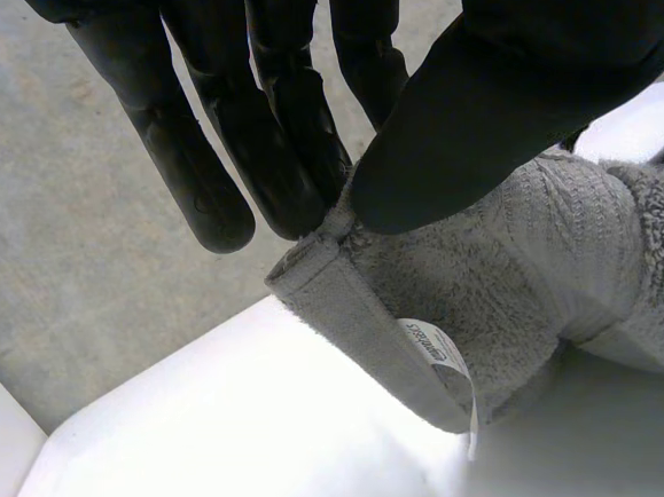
Determine whether pixel (198, 465) or pixel (36, 234) is closer to the camera. pixel (198, 465)
In three-dimensional space, how far apart are pixel (26, 212) and pixel (36, 234)? Give it in millimetres. A rough figure will do. Number only. 33
Compare the depth of pixel (34, 107) and pixel (0, 496); which is closer to the camera? pixel (0, 496)
quick q: pixel (26, 212) under 300 mm from the cam? (yes/no) no
